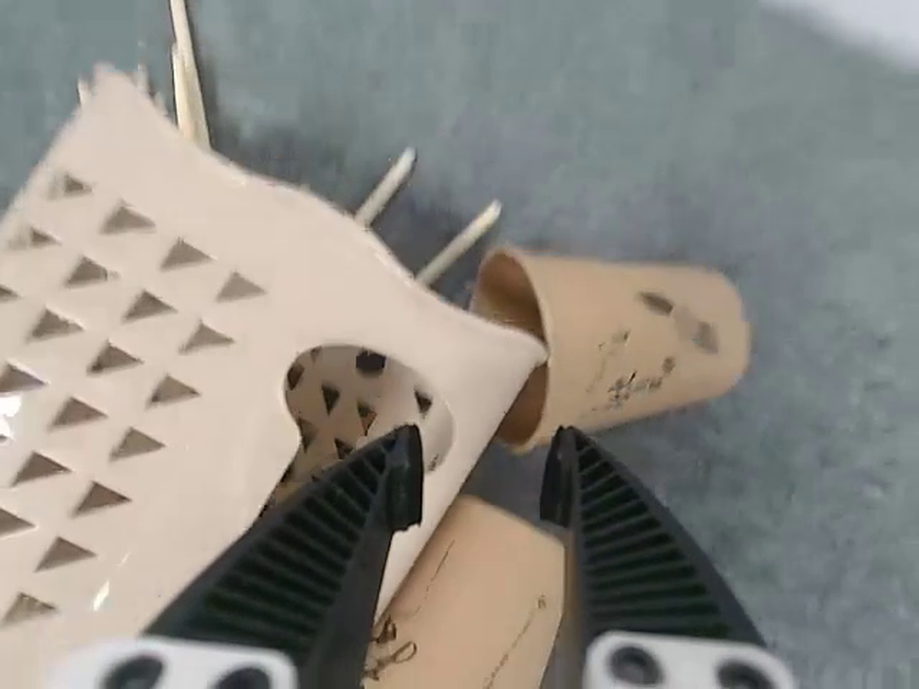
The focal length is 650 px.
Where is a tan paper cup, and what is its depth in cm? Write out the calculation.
Location: (646, 338)
Edges: (598, 262), (631, 419)
Size in the image = √((631 - 598)² + (419 - 262)²) = 160 px
True size ≈ 5.6 cm
Depth = focal length × true size / size in the image = 650 × 5.6 / 160 = 22.7 cm
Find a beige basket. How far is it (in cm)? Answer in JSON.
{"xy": [190, 297], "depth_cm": 17.8}
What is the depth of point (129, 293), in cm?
17.6
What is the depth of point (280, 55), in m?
0.276
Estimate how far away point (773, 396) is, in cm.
28.8
